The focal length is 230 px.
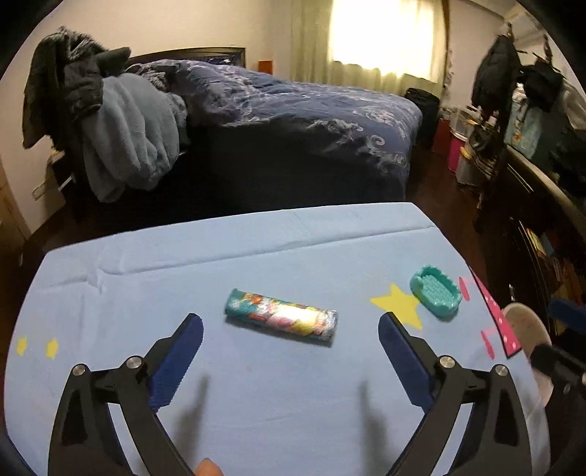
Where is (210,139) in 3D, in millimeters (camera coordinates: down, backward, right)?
(-344, -595, -241)

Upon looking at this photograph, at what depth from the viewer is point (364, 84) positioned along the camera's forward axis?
219.7 cm

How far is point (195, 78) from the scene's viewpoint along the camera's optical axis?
49.7cm

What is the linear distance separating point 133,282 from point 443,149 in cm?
293.6

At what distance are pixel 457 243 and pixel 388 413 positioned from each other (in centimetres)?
126.1

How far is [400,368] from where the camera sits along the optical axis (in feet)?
0.26

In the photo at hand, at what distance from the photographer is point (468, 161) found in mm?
1370

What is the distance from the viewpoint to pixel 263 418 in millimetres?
107

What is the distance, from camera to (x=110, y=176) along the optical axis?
394 millimetres

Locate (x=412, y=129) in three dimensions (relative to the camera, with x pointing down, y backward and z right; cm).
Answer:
(-38.3, -55.0, 38.8)

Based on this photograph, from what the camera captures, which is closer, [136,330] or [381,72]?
[136,330]

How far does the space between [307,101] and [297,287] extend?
0.57 m

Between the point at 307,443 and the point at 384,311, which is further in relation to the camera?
the point at 384,311

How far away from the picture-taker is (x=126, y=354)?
124mm

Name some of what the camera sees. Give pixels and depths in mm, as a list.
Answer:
- light blue tablecloth (256,402): 114 mm
- colourful snack wrapper tube (279,322): 145 mm
- teal soap dish (435,296): 165 mm

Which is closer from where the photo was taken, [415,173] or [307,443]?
[307,443]

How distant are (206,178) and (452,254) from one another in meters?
0.74

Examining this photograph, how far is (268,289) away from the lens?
0.18 meters
